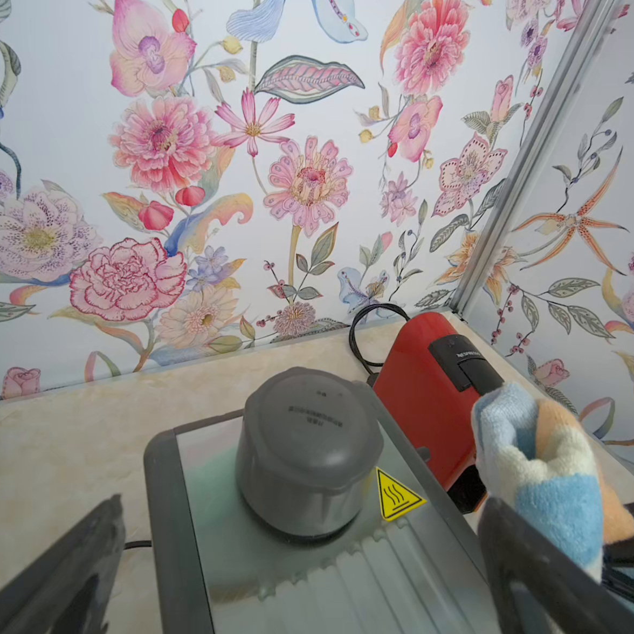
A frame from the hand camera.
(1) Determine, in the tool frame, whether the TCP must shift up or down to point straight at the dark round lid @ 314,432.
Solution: down
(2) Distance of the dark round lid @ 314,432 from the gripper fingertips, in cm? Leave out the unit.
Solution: 7.6
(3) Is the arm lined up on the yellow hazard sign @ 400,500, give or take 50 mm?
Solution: no
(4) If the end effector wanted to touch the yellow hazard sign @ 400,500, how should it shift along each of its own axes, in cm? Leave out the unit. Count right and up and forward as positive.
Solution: (5.5, -9.4, 7.8)
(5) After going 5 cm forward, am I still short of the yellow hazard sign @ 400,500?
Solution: yes
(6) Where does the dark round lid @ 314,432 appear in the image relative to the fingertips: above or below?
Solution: above
